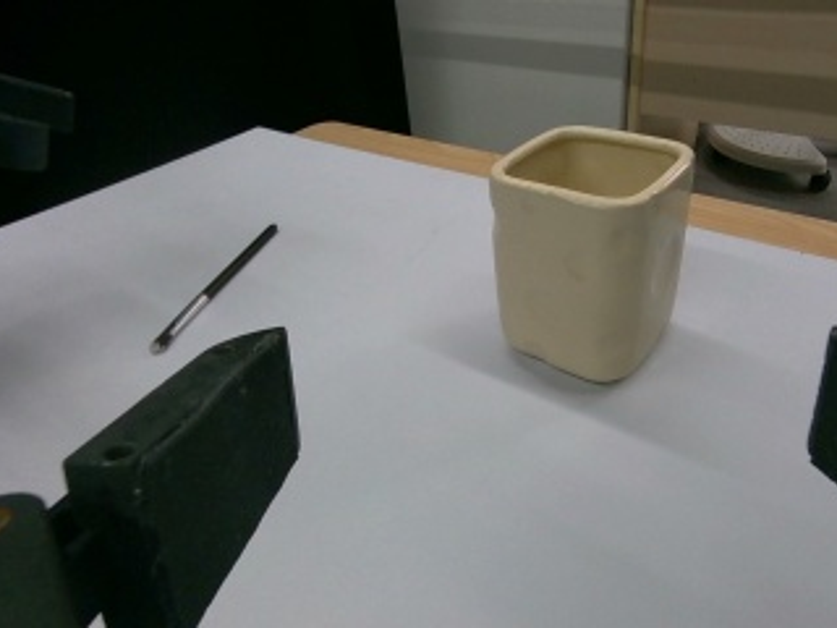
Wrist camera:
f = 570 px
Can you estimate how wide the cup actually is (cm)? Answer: 9.6
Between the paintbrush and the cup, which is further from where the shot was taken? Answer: paintbrush
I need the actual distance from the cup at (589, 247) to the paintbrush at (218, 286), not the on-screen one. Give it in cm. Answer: 28.3
